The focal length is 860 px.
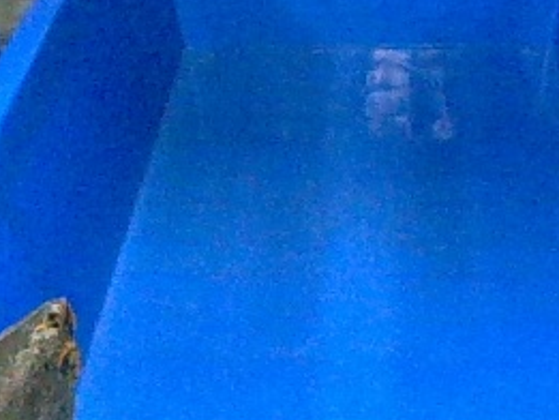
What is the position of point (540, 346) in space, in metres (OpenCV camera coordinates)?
(0.156, 0.081, 0.502)

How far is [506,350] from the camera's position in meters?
0.50

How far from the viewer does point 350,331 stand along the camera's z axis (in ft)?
1.72

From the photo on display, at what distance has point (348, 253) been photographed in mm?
570

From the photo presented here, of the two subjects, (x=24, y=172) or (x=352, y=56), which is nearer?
(x=24, y=172)

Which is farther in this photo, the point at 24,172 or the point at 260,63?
the point at 260,63

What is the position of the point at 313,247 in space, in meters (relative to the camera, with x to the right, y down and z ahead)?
(0.024, 0.024, 0.577)

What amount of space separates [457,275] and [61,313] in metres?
0.47

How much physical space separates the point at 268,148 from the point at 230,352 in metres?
0.19

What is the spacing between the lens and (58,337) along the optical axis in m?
0.10

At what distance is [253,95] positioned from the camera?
2.301 ft

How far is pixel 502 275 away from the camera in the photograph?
0.54m

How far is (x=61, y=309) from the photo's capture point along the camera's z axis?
10.4 centimetres

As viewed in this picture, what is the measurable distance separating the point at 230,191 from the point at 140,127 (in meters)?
0.08

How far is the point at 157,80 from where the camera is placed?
0.68 m

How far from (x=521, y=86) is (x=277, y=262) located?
0.862 feet

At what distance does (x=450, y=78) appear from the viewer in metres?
0.69

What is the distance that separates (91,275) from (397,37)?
0.34m

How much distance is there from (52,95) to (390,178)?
251mm

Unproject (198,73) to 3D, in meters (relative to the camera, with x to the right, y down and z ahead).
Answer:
(-0.068, -0.116, 0.730)
